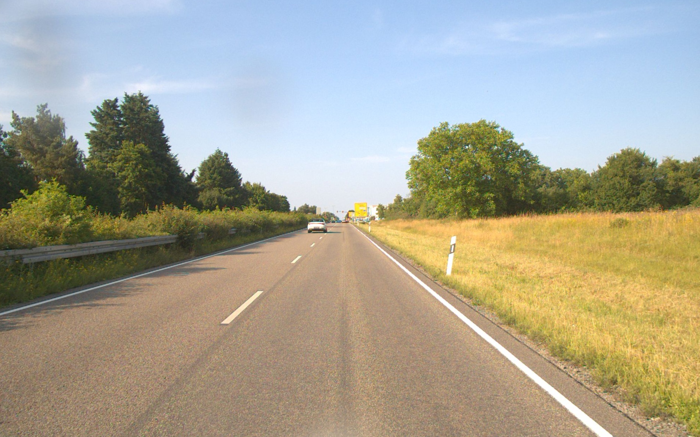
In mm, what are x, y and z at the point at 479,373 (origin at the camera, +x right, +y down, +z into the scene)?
(1252, 1424, 5883)

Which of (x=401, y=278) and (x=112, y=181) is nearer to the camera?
(x=401, y=278)

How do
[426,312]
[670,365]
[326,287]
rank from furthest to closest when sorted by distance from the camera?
[326,287] > [426,312] > [670,365]

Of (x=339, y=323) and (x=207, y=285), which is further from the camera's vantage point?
(x=207, y=285)

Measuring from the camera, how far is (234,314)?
9.62 meters

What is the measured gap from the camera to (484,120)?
59.8 meters

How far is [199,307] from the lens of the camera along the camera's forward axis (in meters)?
10.4

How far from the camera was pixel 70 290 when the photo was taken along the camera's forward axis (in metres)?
12.8

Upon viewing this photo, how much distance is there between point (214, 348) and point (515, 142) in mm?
59420

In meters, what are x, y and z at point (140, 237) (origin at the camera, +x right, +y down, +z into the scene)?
(-6.83, 0.58, 20.11)

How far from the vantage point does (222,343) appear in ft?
24.4

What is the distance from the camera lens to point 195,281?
14578 mm

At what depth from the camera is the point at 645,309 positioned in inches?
439

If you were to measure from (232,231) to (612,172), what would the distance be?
44.0 meters

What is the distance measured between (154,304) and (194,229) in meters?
14.7

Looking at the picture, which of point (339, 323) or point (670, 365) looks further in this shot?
point (339, 323)

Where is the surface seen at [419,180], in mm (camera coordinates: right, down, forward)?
(7390, -3884, 64756)

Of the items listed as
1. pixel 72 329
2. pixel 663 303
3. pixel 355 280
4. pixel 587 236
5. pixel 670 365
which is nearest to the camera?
pixel 670 365

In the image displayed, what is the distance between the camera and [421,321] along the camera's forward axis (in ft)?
29.8

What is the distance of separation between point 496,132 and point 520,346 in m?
52.9

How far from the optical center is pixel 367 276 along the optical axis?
1617cm

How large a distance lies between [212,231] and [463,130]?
34.6m

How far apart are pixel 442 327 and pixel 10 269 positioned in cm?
870
